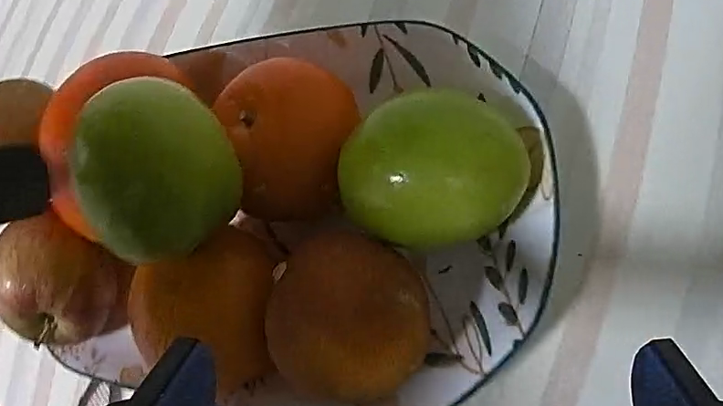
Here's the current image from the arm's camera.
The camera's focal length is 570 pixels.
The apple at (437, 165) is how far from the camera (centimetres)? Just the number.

16.9

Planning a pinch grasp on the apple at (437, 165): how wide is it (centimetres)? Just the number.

6.0

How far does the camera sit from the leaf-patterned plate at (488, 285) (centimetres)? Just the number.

19.5

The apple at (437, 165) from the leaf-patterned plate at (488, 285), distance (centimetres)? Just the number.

5.2

